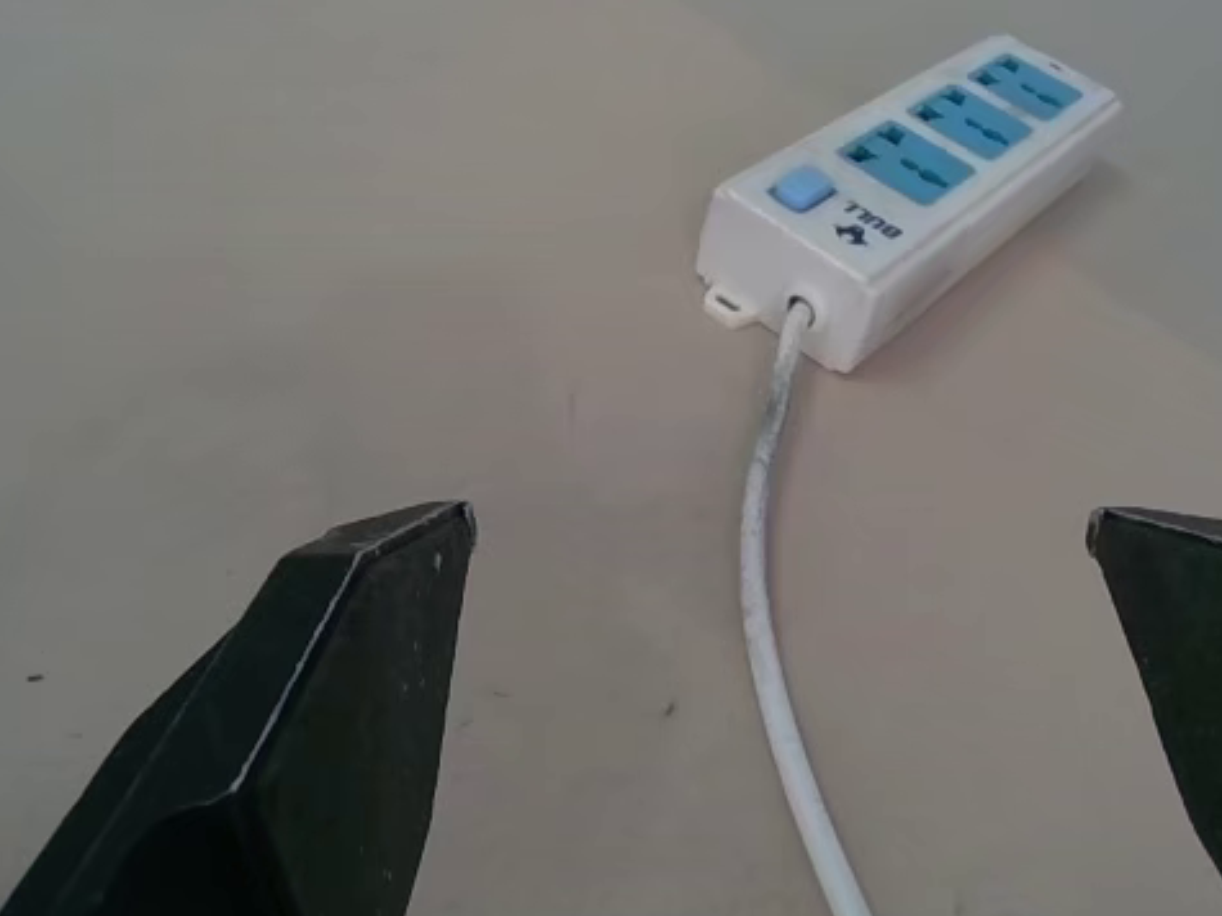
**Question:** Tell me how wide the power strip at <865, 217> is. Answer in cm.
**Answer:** 5.9cm

